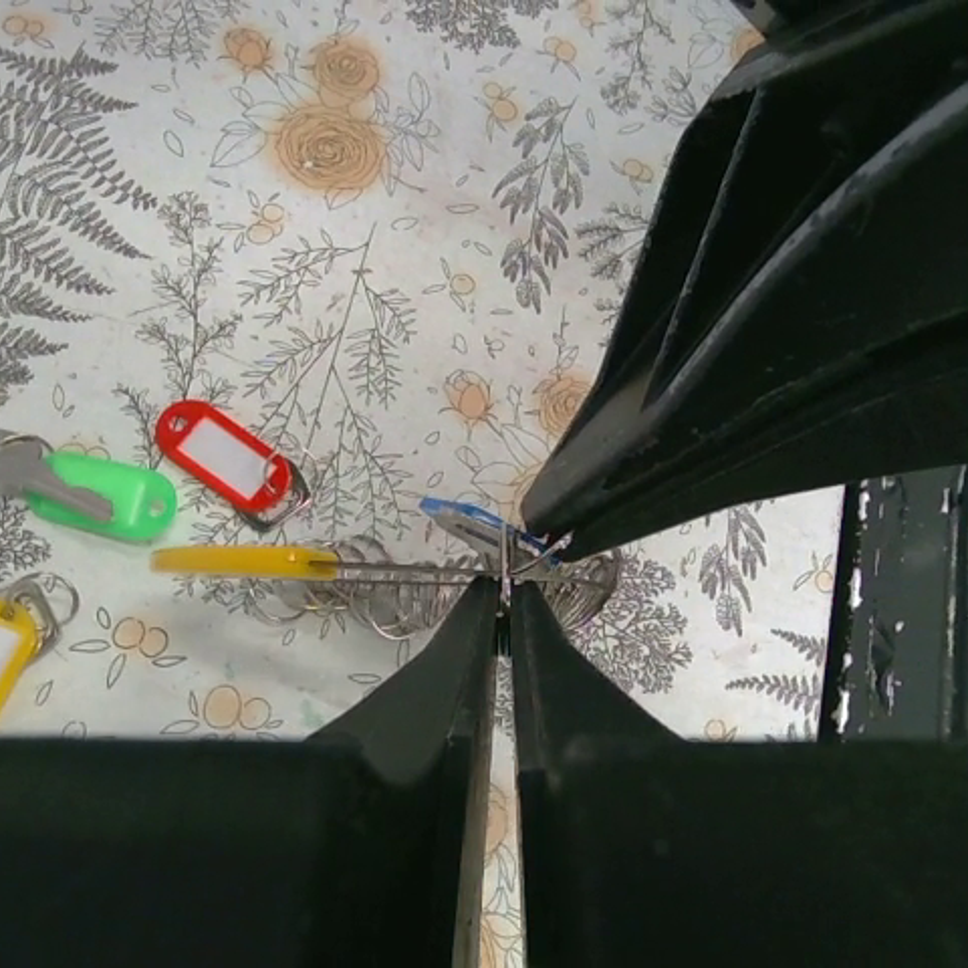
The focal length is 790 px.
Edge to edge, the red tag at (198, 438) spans 22 mm.
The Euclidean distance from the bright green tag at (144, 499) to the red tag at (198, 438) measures 27 mm.
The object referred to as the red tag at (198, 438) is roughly 48 mm long.
